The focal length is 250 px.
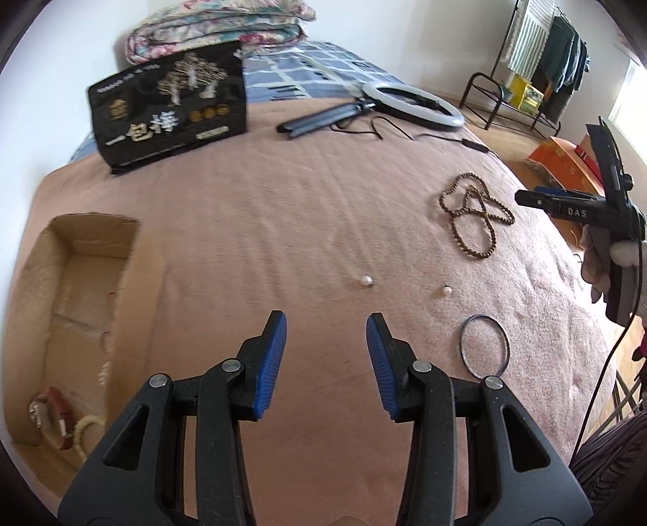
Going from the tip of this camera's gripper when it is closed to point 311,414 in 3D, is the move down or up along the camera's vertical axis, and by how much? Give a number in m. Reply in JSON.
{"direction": "down", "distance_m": 0.079}

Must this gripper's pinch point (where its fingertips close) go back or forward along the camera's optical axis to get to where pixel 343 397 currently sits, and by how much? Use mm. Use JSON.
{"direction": "forward", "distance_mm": 32}

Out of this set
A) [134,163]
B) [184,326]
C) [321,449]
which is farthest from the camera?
[134,163]

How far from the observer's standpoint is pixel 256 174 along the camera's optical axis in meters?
0.283

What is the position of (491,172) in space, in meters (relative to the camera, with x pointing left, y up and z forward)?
(-0.311, 0.156, 0.370)

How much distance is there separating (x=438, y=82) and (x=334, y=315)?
6.915ft

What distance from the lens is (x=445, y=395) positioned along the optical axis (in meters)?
0.060

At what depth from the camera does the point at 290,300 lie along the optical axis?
0.662 ft

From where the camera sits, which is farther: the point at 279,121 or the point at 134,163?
the point at 279,121

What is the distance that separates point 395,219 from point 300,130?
0.195 metres

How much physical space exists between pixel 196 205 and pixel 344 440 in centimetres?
26.7

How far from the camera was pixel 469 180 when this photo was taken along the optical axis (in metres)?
0.338

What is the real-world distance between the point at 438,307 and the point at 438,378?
0.160 m

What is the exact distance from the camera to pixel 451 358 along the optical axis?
18.5cm

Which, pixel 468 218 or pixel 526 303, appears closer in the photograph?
pixel 526 303

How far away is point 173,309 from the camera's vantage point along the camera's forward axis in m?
0.182

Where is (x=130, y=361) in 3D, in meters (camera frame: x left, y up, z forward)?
(0.138, -0.075, 0.125)

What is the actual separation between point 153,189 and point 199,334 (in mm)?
204

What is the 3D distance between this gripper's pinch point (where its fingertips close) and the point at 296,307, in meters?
0.072

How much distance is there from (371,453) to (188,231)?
258 millimetres

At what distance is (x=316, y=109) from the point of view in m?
0.393

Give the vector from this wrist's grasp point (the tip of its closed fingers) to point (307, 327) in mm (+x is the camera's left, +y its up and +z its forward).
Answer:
(13, -21, 61)

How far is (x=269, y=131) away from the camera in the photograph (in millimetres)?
344

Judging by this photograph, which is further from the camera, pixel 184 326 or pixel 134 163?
pixel 134 163

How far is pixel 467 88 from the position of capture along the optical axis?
1325 millimetres

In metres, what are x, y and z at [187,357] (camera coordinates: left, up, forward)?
(0.107, -0.080, 0.163)

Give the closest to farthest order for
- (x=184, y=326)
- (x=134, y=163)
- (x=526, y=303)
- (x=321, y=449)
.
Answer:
(x=321, y=449), (x=184, y=326), (x=526, y=303), (x=134, y=163)
